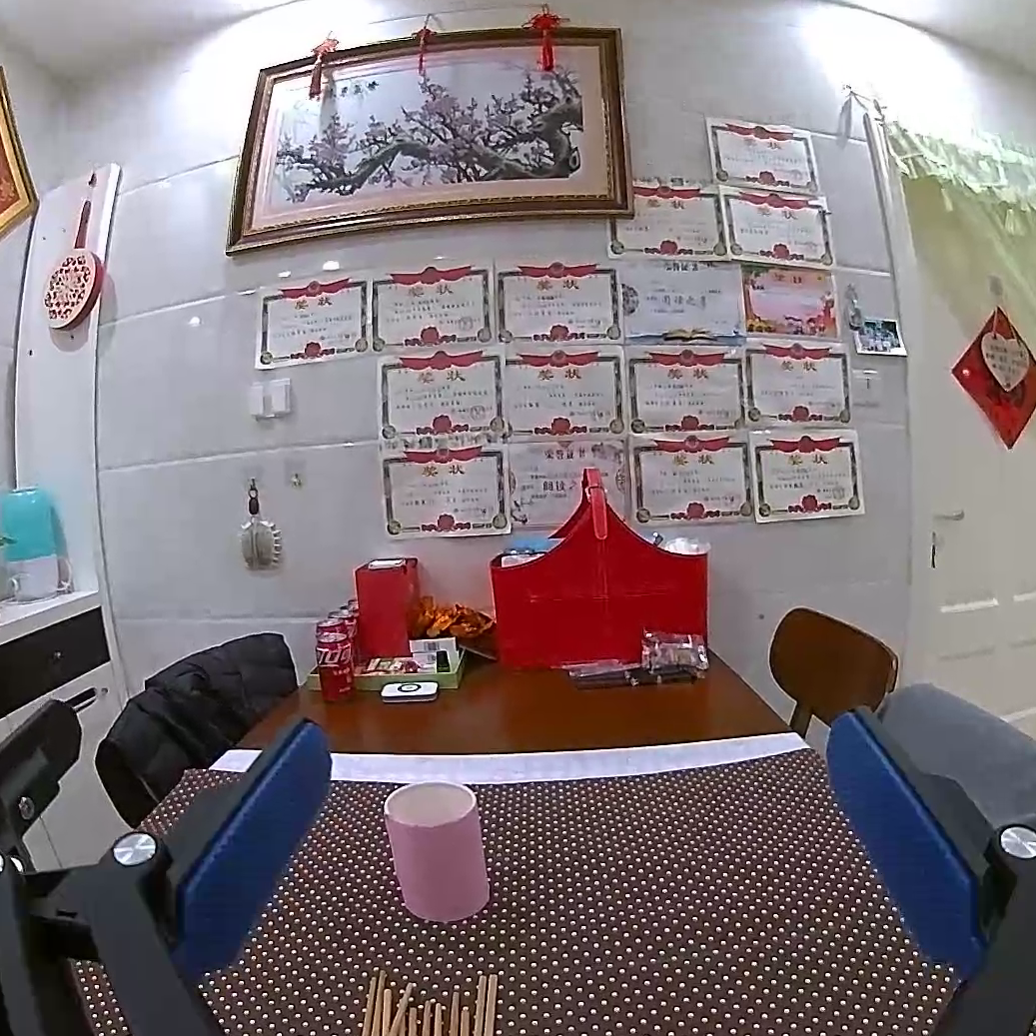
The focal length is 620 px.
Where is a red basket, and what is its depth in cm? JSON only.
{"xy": [590, 598], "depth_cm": 115.0}
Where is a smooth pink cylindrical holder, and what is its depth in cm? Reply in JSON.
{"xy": [436, 829], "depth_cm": 45.1}
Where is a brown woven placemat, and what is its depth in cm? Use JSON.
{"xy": [718, 991], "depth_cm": 36.5}
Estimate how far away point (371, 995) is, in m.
0.36
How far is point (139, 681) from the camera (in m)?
1.31
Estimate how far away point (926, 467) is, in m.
1.38
